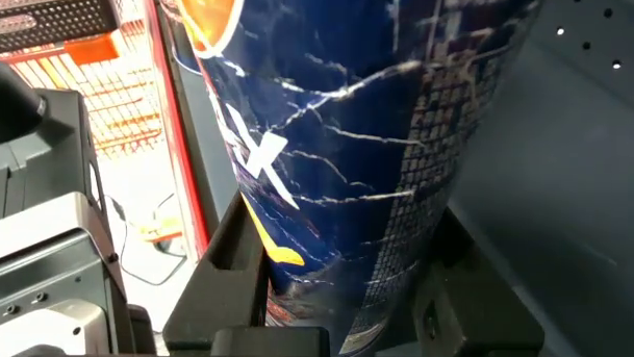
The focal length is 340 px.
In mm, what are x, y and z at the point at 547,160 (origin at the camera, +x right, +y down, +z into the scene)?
(158, -12, 235)

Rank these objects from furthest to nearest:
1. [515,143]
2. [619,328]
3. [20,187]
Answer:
[20,187]
[515,143]
[619,328]

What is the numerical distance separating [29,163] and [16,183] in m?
0.026

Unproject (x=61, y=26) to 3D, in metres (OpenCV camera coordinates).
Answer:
(-0.388, -0.232, 0.505)

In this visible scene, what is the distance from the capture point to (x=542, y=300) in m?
0.180

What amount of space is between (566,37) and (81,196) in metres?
0.467

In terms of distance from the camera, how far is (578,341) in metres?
0.168

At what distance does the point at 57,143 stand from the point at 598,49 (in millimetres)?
529

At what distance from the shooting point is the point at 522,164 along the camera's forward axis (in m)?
0.233

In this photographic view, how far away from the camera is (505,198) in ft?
0.714

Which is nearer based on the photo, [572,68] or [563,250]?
[563,250]

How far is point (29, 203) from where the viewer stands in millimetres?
339

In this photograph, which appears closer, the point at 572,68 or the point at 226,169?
the point at 226,169

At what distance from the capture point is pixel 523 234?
7.98 inches

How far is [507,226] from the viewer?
0.676 ft

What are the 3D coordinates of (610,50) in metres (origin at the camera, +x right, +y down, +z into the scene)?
(0.211, -0.092, 0.246)

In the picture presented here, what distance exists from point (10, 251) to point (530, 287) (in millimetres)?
417

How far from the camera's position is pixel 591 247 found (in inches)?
7.77

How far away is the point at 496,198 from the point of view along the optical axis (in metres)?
0.218

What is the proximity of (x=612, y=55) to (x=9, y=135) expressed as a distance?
575mm

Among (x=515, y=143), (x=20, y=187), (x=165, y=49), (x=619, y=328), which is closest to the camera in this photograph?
(x=619, y=328)

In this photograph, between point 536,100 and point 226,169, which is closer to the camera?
point 226,169

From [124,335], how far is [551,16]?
0.453 m
